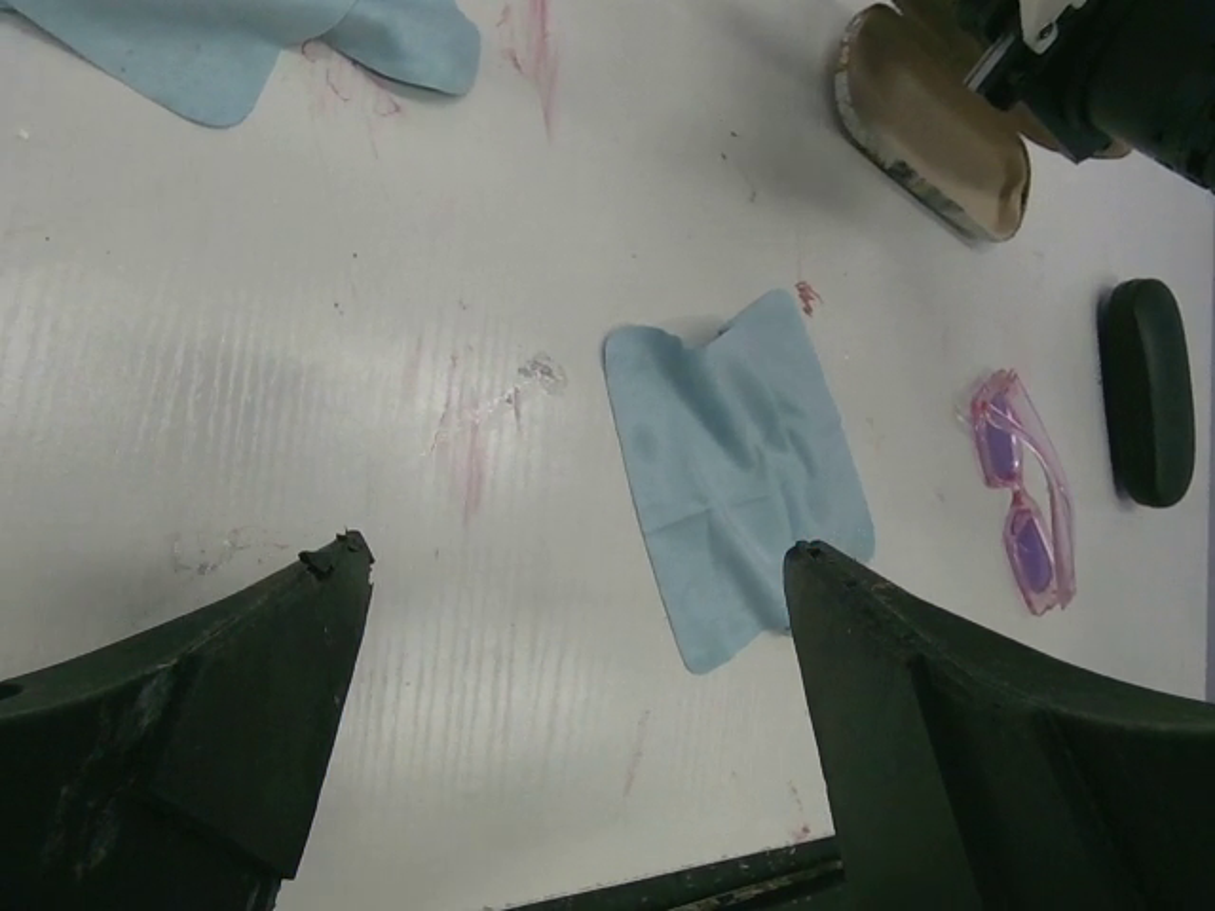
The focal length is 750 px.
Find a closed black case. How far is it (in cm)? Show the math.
Pixel: (1145, 391)
Edges: (1135, 279), (1160, 507)
Apparent size = √((1160 − 1135)² + (507 − 279)²) = 229 px
Actual size ≈ 15.8 cm
Depth = focal length × actual size ÷ apparent size = 750 × 15.8 ÷ 229 = 51.7 cm
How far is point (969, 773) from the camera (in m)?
0.077
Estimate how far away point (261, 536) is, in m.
0.190
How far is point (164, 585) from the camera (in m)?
0.176
